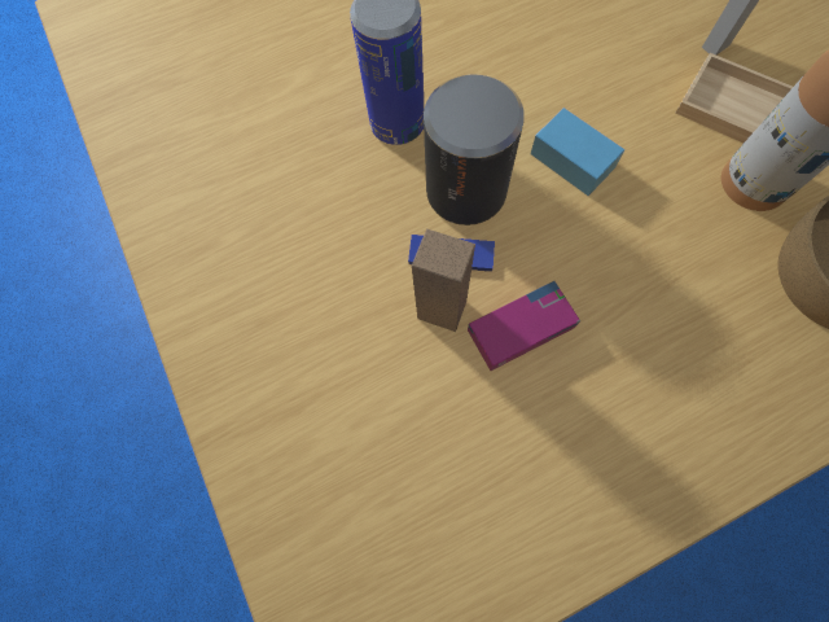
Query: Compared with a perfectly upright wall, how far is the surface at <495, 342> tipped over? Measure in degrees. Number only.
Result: 90
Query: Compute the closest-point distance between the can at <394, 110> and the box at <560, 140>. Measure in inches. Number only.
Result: 4.1
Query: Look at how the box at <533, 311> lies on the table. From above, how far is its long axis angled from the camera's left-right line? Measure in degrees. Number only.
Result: 27
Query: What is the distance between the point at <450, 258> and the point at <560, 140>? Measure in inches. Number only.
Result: 7.9
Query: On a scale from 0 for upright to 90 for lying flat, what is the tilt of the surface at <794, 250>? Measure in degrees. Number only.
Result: 4
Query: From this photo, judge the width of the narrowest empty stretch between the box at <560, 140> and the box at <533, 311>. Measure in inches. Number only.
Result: 3.9
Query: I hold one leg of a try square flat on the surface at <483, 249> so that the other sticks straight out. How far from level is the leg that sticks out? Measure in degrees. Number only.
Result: 90
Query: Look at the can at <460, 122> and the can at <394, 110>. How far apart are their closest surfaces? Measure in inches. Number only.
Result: 1.4
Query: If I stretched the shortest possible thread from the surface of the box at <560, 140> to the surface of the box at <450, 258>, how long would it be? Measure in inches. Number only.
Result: 5.9
